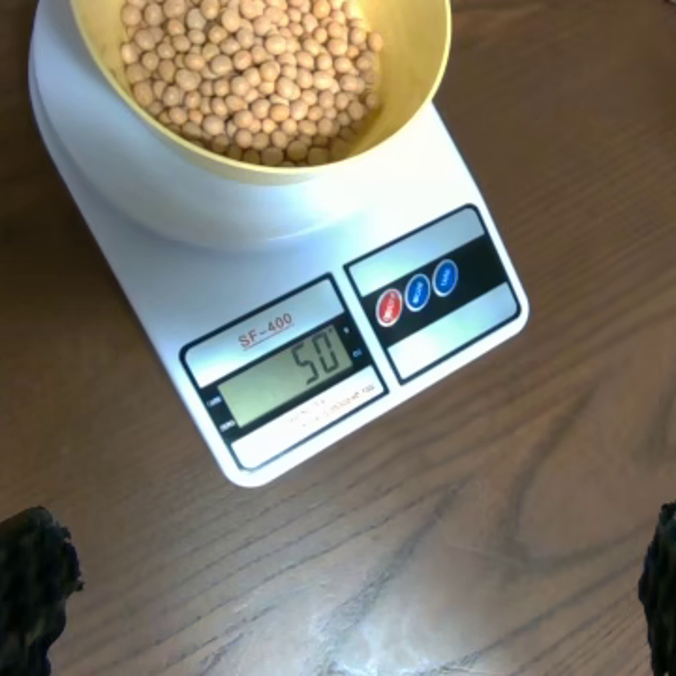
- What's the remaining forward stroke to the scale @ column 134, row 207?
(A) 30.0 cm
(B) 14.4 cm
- B
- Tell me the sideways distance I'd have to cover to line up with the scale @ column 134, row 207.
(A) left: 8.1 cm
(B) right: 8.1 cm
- A
